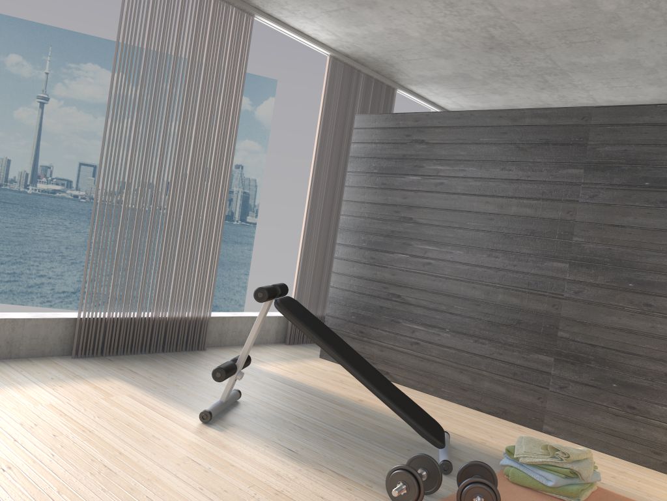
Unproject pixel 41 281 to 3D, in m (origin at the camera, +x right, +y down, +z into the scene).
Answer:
(-15.55, 1.65, 30.75)

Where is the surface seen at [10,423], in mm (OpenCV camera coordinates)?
(-1473, 789, 2636)

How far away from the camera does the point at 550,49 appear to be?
178 inches

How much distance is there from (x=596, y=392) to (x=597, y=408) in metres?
0.10

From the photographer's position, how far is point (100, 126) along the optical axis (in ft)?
102

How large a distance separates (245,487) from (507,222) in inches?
102

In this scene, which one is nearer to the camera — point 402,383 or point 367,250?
point 402,383

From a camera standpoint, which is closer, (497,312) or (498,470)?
(498,470)

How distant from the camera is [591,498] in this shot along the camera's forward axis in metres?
2.78

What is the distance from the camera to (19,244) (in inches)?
1193

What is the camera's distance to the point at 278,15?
4668mm

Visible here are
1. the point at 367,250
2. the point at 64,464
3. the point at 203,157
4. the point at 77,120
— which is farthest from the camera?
the point at 77,120

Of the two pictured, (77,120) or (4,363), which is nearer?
(4,363)

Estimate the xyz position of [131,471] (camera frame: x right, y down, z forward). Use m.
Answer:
(-0.82, 0.89, 2.34)

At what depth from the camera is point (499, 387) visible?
3.98 meters

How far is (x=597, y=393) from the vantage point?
11.7 feet

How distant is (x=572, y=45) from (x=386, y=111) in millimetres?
2113

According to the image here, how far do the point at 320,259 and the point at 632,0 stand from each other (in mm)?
3276

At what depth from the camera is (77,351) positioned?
12.8 feet

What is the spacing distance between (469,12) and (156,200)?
261 cm

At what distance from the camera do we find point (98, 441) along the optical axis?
2579 millimetres

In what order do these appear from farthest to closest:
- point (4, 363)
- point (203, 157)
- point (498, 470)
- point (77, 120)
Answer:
point (77, 120) > point (203, 157) > point (4, 363) > point (498, 470)

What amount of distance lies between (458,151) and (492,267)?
3.02ft
